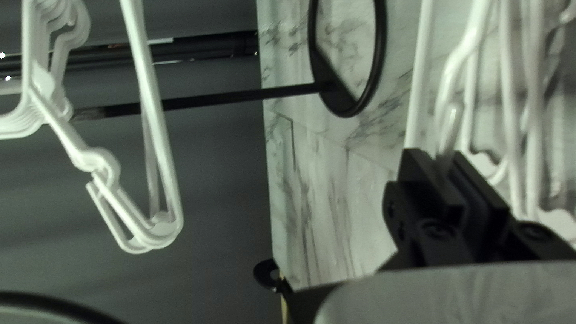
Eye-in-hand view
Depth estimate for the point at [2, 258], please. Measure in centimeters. 77.2 cm.
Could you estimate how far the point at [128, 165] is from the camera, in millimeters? 808 mm.
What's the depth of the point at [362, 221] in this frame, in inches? 16.9 in.
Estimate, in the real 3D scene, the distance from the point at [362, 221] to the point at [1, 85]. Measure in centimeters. 34.5 cm.
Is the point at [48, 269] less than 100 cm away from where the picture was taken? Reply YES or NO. YES.
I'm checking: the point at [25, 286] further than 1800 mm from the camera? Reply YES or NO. NO.
